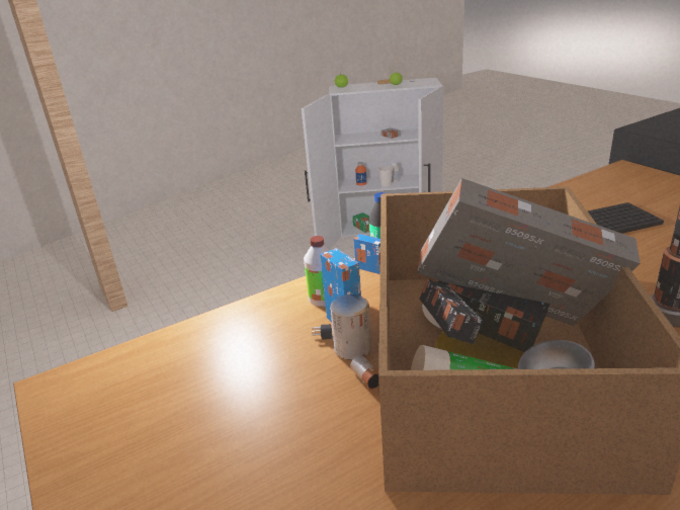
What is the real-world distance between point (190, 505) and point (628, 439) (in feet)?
2.045

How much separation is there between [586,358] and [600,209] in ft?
2.726

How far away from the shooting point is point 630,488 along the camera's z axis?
2.642 feet

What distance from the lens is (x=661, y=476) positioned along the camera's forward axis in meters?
0.790

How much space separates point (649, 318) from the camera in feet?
2.728

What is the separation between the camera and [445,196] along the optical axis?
4.076 ft

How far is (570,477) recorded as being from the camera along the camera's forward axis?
803mm

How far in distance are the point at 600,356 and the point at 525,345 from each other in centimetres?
14.6

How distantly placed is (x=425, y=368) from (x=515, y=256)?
0.839ft

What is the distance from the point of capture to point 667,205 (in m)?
1.603

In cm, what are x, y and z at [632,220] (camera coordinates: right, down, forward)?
(76.9, -9.2, 150.8)

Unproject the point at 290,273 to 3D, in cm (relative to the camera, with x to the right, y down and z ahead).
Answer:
(-25.7, 9.7, 296.7)

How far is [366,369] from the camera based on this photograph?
103.5 cm

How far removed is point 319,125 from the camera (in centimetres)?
284.9

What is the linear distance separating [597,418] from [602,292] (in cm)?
29.8

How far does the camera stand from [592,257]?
926 mm

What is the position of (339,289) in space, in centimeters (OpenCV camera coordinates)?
(-0.2, 7.0, 114.3)

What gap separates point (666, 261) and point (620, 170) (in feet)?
2.784
